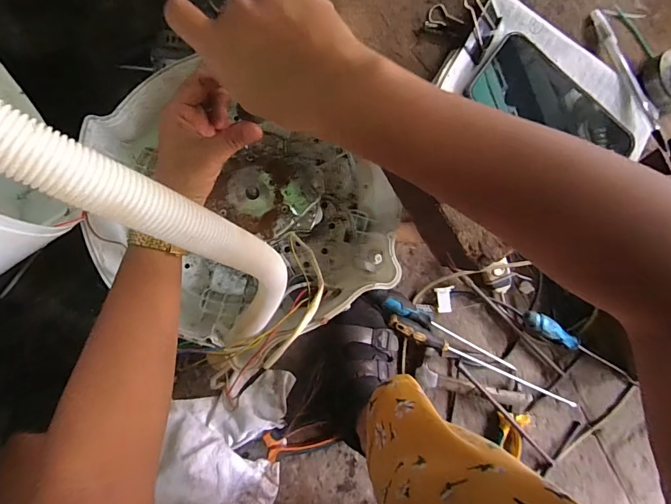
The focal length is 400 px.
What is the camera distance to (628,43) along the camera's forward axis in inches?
15.55

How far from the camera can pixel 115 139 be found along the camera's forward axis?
0.54 meters

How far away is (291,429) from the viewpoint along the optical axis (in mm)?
658

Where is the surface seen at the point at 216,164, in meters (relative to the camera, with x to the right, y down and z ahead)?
(-0.102, -0.074, 0.331)

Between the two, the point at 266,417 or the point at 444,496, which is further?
the point at 266,417

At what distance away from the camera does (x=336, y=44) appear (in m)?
0.21

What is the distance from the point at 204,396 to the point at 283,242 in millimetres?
275

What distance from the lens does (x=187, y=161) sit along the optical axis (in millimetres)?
325

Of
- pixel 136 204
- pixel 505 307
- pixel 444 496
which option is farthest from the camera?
pixel 505 307

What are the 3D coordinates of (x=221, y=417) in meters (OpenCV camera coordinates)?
(-0.182, 0.259, 0.637)

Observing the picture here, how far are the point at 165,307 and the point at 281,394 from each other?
0.36 metres

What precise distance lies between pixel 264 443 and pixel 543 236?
56.8 centimetres

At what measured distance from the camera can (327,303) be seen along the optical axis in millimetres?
590

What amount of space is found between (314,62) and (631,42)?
36.9 centimetres

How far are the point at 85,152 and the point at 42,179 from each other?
0.079 feet

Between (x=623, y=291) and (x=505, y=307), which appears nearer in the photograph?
(x=623, y=291)

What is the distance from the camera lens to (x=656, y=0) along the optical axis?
0.40m

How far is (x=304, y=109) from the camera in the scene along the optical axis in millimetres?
225

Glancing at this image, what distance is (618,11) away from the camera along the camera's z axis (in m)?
0.39

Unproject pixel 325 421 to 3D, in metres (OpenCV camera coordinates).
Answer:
(-0.019, 0.271, 0.658)

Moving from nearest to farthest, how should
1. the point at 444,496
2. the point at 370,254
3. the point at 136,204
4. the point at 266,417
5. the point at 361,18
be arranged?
the point at 136,204
the point at 444,496
the point at 361,18
the point at 370,254
the point at 266,417

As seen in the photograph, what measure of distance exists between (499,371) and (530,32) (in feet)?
1.83

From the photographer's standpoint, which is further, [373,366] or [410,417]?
[373,366]
